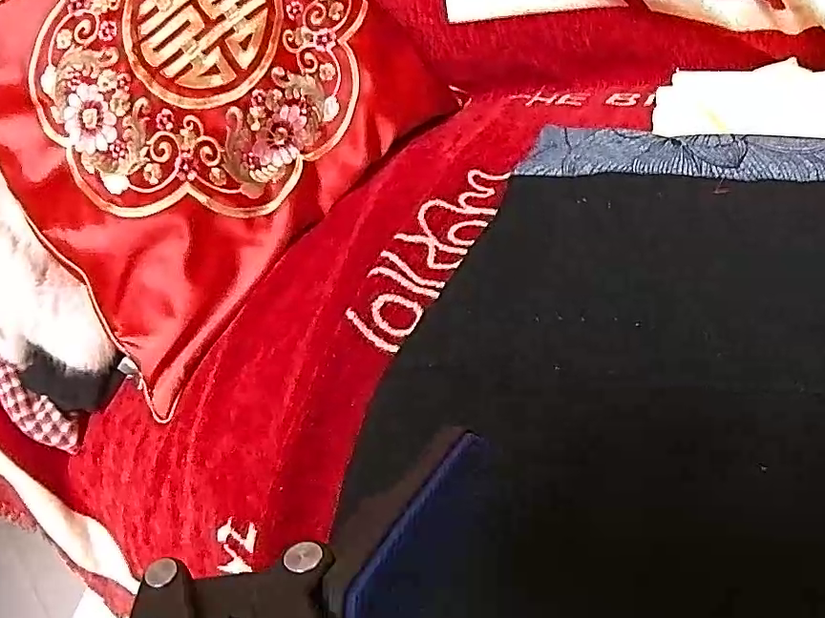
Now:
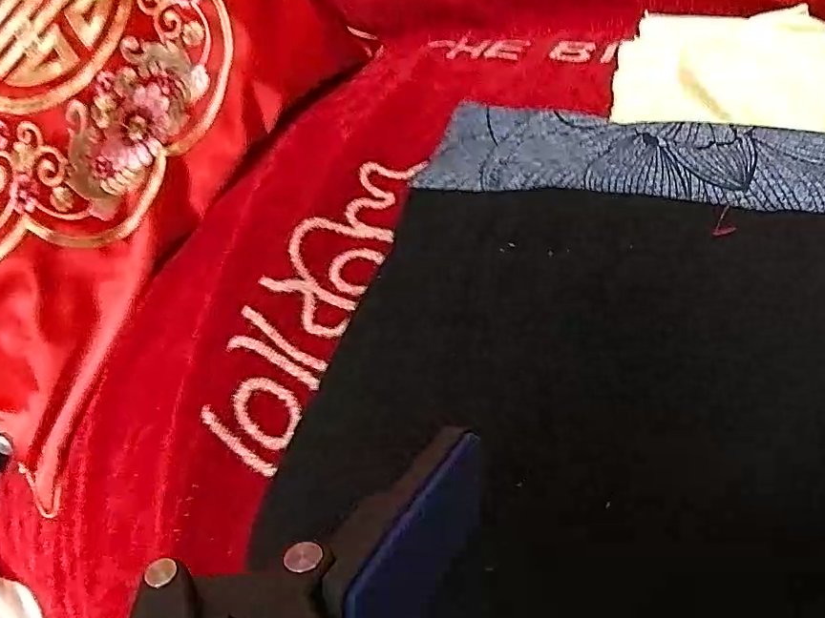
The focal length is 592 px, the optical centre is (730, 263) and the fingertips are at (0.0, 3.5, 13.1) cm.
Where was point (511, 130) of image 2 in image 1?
[582, 140]
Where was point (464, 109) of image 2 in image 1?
[548, 129]
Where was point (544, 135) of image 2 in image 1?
[605, 143]
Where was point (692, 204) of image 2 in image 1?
[702, 179]
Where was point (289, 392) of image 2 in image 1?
[415, 303]
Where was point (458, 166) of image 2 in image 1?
[546, 161]
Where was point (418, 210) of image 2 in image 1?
[517, 190]
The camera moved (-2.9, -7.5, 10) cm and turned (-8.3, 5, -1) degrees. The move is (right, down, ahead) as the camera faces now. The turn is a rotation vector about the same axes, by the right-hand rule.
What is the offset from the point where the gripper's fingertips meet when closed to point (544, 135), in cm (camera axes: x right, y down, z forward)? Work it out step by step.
Match in image 1: (605, 143)
Lens distortion: small
Corrected for the turn = (605, 143) rotated by (8.3, -5, 1) degrees = (546, 44)
Disparity in y = 44 - 135 = -91 px
Pixels from centre = 44 - 263 = -219 px
Depth = (focal length * move down - pixels from centre * move ahead) / disparity = (592 * (-7.5) - (-219) * 10) / (-91) = (-4440 - (-2190)) / (-91) = -2250 / (-91) = 24.7 cm
Right of the camera ~ -8.2 cm
Down from the camera ~ -5.6 cm
Offset = (right, down, depth) - fingertips = (-8.2, -5.6, 24.7) - (0.0, 3.5, 13.1) = (-8.2, -9.1, 11.6) cm
If I closed now, would that point be between the fingertips? no
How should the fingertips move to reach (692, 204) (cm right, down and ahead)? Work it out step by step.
Match in image 1: (702, 179)
Lens distortion: small
Corrected for the turn = (702, 179) rotated by (8.3, -5, 1) degrees = (650, 87)
Disparity in y = 87 - 204 = -117 px
Pixels from centre = 87 - 263 = -176 px
Depth = (focal length * move down - pixels from centre * move ahead) / disparity = (592 * (-7.5) - (-176) * 10) / (-117) = (-4440 - (-1760)) / (-117) = -2680 / (-117) = 22.9 cm
Right of the camera = (x - centre x) * depth / focal length = (692 - 730) * 22.9 / 592 = -1.5 cm
Down from the camera = (y - centre y) * depth / focal length = (204 - 263) * 22.9 / 592 = -2.3 cm
Offset = (right, down, depth) - fingertips = (-1.5, -2.3, 22.9) - (0.0, 3.5, 13.1) = (-1.5, -5.8, 9.8) cm
If I closed now, would that point be between the fingertips? no
